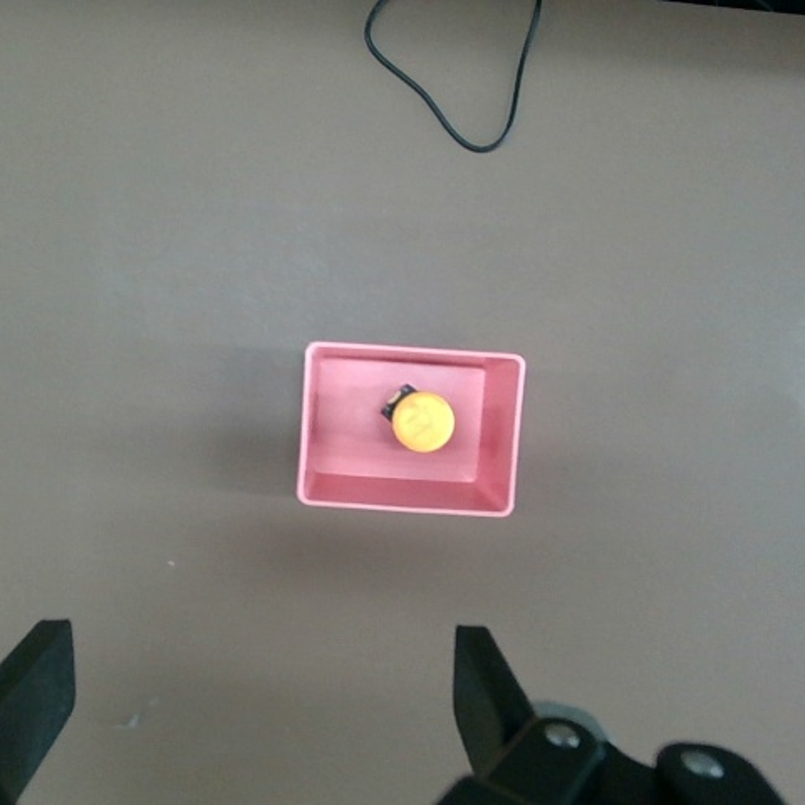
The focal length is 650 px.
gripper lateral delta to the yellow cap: right: 0.08 metres
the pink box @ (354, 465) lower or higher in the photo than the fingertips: higher
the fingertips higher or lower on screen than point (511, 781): higher
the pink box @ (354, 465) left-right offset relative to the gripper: right: 0.05 metres
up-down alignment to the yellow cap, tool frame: up: 0.02 metres
